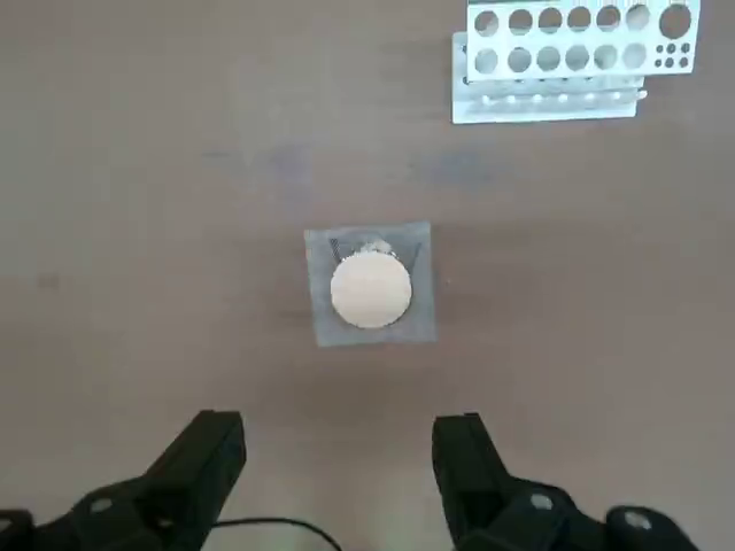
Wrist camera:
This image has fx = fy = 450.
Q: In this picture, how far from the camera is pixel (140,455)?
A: 64.9 centimetres
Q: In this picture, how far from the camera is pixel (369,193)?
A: 55.8 centimetres
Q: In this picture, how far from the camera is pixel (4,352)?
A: 61.0 centimetres
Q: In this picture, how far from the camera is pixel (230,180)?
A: 55.4 centimetres
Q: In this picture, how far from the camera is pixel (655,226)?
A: 56.7 centimetres
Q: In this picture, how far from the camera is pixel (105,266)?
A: 58.0 centimetres
